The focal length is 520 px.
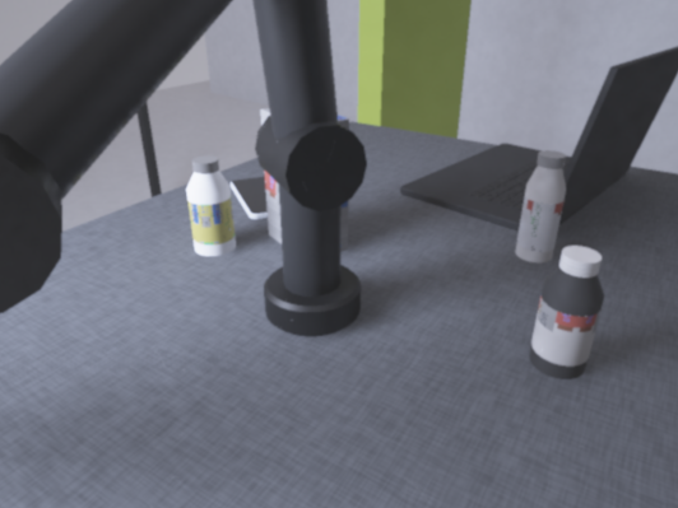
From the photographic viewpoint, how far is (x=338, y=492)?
14.00 inches

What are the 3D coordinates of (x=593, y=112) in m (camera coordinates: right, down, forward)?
(0.295, -0.164, 0.592)

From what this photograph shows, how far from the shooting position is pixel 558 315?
0.43m

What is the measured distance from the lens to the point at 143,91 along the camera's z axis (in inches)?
10.78

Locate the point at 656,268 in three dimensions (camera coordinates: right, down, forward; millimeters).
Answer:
(386, 17, 623)

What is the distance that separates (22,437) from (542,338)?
420mm

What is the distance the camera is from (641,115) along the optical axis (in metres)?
0.77

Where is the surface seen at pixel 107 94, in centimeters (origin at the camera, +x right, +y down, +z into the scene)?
(-11.2, -7.7, 25.3)

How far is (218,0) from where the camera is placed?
306 mm

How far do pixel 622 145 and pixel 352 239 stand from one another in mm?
447

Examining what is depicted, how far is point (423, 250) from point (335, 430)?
318 mm

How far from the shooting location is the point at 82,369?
0.47m

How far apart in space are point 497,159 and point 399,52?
728 mm

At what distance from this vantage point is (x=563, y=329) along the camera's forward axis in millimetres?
429

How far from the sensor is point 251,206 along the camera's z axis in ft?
2.53

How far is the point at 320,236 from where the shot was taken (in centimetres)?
47.7

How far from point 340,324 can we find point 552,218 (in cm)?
29.1

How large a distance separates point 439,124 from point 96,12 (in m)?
1.79
